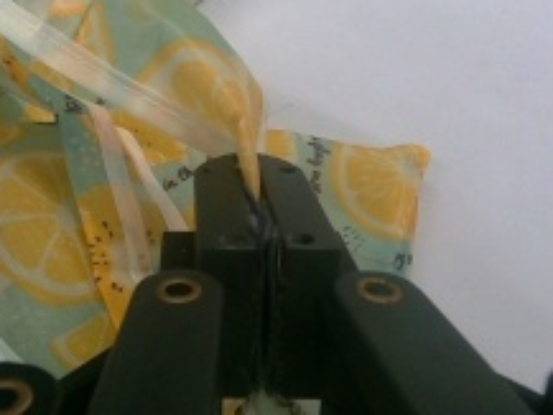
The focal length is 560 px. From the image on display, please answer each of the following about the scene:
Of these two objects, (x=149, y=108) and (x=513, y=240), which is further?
(x=513, y=240)

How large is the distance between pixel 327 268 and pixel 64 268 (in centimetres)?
9.1

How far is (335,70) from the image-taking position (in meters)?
0.25

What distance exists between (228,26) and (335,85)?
6.1cm

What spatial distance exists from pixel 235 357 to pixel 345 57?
0.659ft

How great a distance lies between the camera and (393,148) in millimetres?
207

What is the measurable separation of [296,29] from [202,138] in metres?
0.17

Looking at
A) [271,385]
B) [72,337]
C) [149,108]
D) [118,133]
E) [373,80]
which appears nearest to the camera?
[271,385]

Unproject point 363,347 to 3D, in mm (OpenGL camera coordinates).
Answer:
(9, -16, -65)

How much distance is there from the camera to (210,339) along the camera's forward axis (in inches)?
2.46

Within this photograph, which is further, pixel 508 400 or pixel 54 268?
pixel 54 268

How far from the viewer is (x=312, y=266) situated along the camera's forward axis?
3.11 inches

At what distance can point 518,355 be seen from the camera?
0.19 m

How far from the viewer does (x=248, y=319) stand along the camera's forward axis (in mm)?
82

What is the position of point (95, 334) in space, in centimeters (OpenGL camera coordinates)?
(-4.6, -3.2, -13.8)

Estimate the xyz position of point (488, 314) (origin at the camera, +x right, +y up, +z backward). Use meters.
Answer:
(0.069, -0.035, -0.199)

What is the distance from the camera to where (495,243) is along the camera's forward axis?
0.696 feet

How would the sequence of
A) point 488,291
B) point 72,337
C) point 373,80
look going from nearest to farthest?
point 72,337
point 488,291
point 373,80

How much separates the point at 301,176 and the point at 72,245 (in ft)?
0.26

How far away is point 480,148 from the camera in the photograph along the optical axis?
0.23 metres

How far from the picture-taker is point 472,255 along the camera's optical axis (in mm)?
209

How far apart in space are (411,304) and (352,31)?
216 millimetres

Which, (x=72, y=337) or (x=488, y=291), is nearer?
(x=72, y=337)
